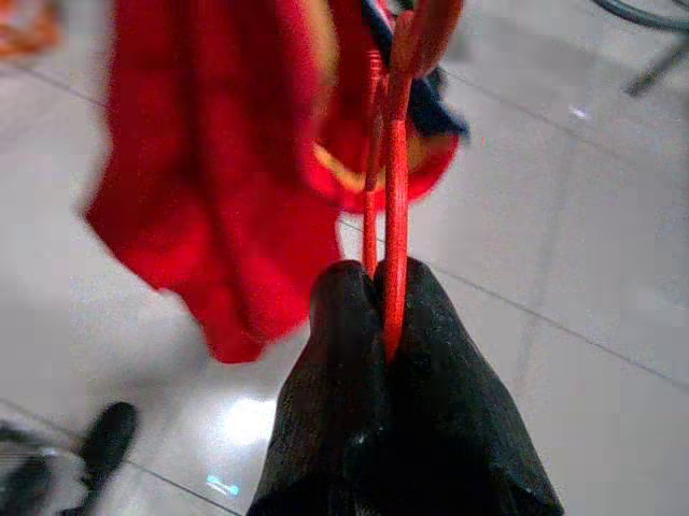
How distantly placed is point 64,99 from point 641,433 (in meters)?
1.30

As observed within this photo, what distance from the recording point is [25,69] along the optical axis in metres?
0.89

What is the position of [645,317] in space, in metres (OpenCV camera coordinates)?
(0.624, 0.131, 0.894)

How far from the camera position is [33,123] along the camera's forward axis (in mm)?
849

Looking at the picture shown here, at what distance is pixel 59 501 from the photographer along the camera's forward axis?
490 mm

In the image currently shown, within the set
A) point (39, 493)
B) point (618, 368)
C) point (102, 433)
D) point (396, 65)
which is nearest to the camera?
point (396, 65)

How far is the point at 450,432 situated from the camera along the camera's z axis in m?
0.06

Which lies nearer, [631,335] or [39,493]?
[39,493]

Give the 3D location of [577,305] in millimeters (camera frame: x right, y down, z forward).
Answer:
(476, 105, 880)

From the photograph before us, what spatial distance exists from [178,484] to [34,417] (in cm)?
23.9

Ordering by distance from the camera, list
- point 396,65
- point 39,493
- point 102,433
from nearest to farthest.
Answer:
1. point 396,65
2. point 39,493
3. point 102,433

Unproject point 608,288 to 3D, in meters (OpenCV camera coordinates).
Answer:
(0.555, 0.072, 0.905)

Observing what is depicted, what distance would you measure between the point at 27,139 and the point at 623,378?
1.25 m

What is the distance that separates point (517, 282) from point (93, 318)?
31.04 inches

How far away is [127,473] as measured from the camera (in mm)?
667

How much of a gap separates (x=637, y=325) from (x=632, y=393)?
14.2cm

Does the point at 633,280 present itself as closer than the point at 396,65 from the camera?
No

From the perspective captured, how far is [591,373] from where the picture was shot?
0.84 meters

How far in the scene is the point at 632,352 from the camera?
86.4cm

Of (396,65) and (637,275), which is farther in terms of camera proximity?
(637,275)

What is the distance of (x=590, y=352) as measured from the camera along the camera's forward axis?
2.791 feet

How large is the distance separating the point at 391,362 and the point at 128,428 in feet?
2.43

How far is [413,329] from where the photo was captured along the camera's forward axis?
0.216 feet
